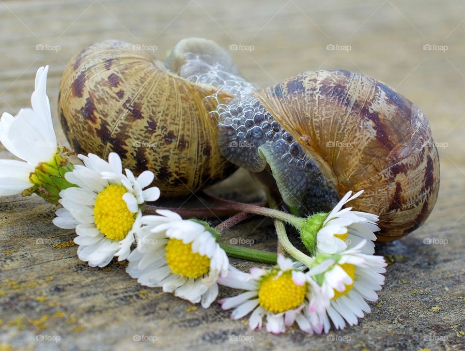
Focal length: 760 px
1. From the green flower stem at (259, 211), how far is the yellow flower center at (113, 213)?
About 0.029 m.
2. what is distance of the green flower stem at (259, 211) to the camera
That's 0.137 m.
